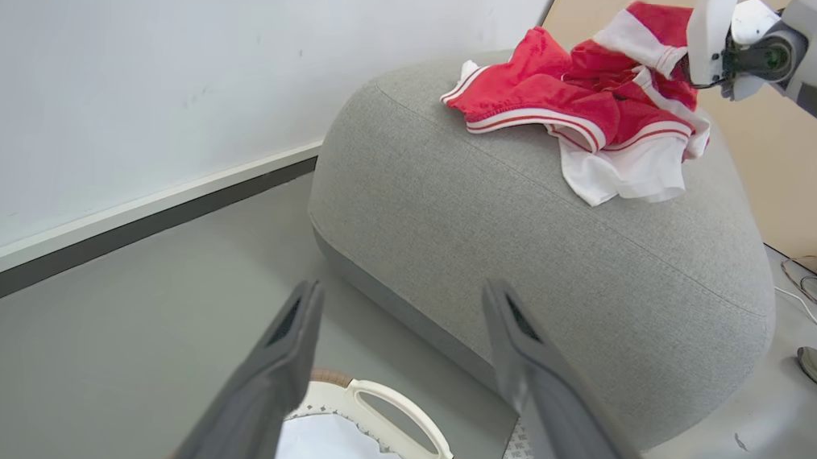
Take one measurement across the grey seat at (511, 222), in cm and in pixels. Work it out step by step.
Actual size ≈ 53.8 cm
Edges: (323, 149), (774, 326)
Size in pixels = √((774 - 323)² + (326 - 149)²) = 484 px
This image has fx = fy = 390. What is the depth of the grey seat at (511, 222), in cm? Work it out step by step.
Depth = focal length · actual size / size in pixels = 390 · 53.8 / 484 = 43.4 cm
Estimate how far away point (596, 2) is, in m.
1.32
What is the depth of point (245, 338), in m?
0.54
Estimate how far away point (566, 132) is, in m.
0.43
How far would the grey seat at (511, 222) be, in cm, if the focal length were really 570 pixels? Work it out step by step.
Depth = focal length · actual size / size in pixels = 570 · 53.8 / 484 = 63.4 cm
